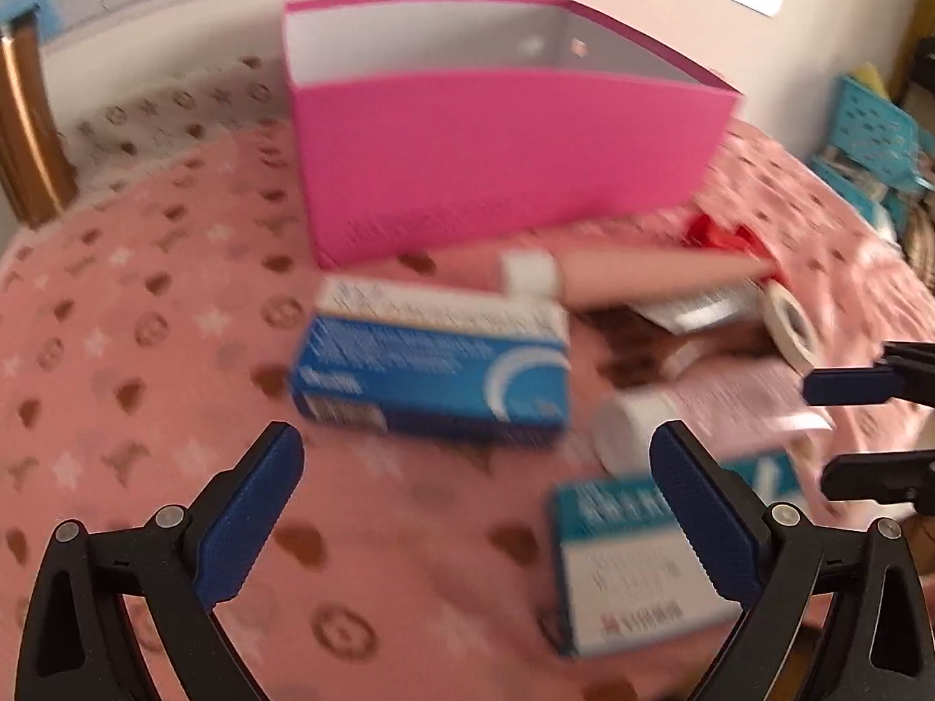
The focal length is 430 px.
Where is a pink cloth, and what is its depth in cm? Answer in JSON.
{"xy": [132, 339], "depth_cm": 17.5}
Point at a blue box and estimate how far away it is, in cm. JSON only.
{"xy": [391, 355], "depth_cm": 16.2}
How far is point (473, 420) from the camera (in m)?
0.153
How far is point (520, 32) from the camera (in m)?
0.383
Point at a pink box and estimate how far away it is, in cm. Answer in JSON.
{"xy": [449, 116], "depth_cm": 18.1}
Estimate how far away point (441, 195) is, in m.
0.215
